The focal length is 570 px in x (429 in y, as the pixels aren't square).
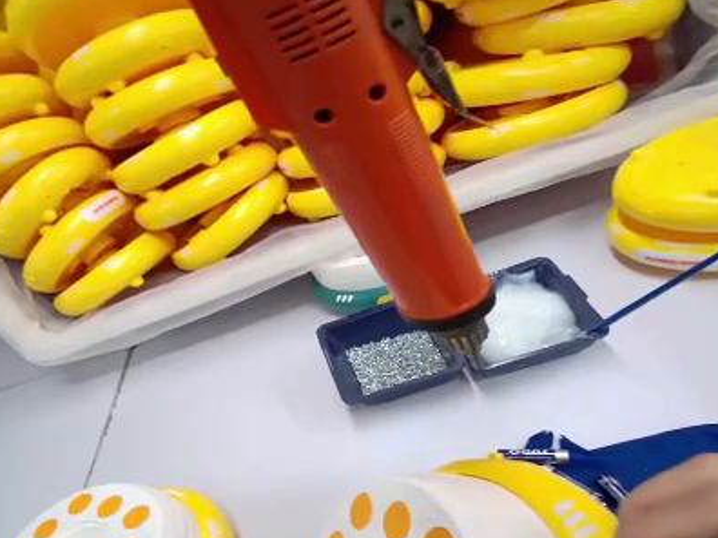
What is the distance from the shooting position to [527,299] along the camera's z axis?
1.672 ft

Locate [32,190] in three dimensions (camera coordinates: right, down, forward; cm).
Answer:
(-32.0, -9.7, 58.3)

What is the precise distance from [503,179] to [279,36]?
1.467 ft

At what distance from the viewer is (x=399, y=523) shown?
22.2 cm

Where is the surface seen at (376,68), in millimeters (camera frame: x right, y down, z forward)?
(5, -71, 180)

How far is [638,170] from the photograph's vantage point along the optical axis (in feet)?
1.737

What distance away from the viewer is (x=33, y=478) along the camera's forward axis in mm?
579

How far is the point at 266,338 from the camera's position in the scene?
2.204 ft

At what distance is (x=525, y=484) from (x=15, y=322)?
23.67 inches

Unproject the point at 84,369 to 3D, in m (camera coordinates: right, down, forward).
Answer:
(-0.385, 0.186, 0.762)

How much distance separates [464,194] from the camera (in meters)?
0.585

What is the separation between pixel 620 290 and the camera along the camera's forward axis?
542mm

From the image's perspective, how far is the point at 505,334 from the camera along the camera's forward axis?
1.596 feet

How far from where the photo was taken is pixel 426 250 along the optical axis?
0.715ft
